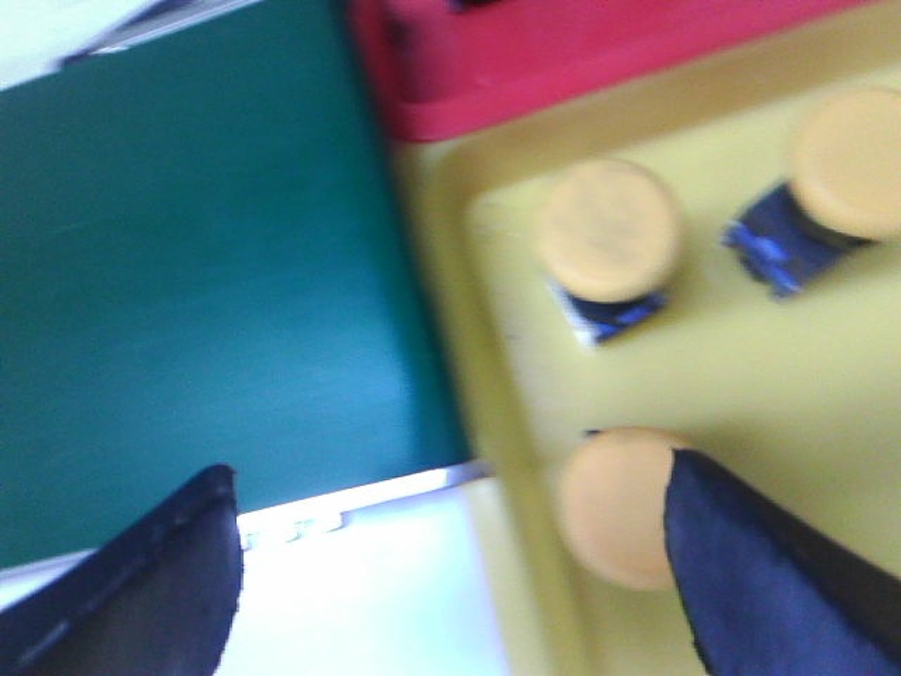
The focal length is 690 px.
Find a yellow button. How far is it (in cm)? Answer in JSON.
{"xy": [846, 154], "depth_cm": 17.2}
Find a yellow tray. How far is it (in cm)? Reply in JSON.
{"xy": [783, 387], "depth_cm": 23.8}
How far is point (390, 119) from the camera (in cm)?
24.2
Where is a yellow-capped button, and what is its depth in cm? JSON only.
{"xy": [614, 479], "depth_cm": 16.6}
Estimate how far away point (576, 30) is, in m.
0.27
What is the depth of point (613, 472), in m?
0.17
